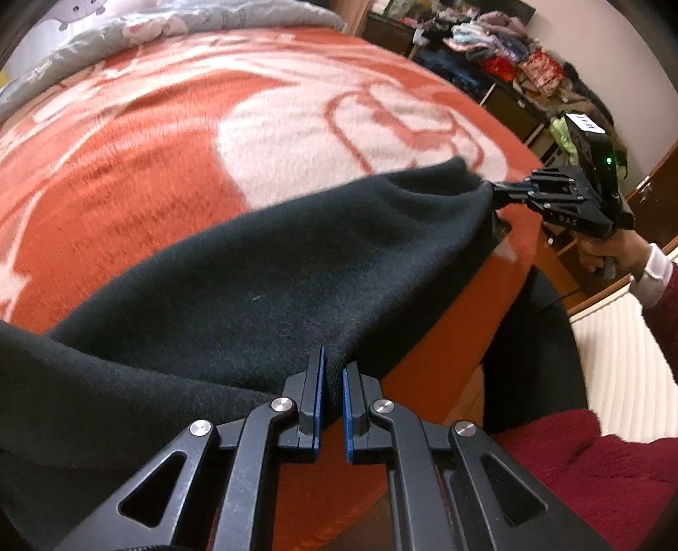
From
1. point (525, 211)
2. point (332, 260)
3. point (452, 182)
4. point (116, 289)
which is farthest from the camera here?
point (525, 211)

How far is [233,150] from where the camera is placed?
0.27 metres

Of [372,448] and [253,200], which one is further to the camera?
[253,200]

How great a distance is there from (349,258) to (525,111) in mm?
1825

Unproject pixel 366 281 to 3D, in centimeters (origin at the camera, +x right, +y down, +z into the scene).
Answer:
(1.9, 0.4, 17.7)

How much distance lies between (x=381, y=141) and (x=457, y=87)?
67.80 inches

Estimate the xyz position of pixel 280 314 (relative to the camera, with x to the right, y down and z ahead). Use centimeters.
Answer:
(-3.6, 2.4, 15.9)

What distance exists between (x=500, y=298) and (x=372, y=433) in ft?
0.83

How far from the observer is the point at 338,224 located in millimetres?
191

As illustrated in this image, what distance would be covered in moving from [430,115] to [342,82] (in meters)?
0.20

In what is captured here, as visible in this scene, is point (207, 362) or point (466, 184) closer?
point (207, 362)

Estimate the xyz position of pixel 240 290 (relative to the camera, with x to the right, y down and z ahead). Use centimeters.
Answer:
(-6.2, 0.9, 15.8)

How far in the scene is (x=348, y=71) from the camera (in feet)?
1.62

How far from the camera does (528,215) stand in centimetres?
36.1

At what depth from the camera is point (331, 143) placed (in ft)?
1.04

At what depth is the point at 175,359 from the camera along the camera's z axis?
5.10 inches

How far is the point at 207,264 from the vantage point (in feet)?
0.49

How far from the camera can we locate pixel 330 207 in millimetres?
191

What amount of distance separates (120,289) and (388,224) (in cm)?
20.0

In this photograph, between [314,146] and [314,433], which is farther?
[314,146]

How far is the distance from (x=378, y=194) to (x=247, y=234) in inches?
4.47

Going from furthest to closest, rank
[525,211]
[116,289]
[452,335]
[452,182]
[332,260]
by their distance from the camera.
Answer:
[525,211] → [452,182] → [452,335] → [332,260] → [116,289]

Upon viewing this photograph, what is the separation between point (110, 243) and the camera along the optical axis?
178mm
